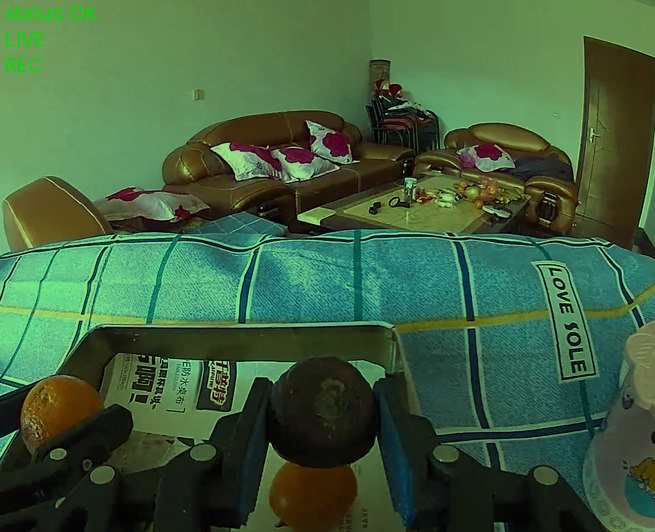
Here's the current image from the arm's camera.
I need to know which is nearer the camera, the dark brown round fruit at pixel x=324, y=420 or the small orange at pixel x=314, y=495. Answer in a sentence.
Between the dark brown round fruit at pixel x=324, y=420 and the small orange at pixel x=314, y=495, the one closer to the camera is the dark brown round fruit.

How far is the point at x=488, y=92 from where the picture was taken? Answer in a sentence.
The camera is separated from the point at x=488, y=92 by 126.1 in.

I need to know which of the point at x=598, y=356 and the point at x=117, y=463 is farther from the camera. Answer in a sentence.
When the point at x=598, y=356 and the point at x=117, y=463 are compared by camera distance, the farther is the point at x=598, y=356.

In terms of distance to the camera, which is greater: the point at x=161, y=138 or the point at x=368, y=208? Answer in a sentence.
In this photo, of the point at x=161, y=138 and the point at x=368, y=208, the more distant one is the point at x=161, y=138.

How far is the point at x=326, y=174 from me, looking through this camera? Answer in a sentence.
In this image, the depth of the point at x=326, y=174 is roughly 95.3 in.

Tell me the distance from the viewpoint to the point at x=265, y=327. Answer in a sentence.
The photo places the point at x=265, y=327 at a depth of 7.6 in.

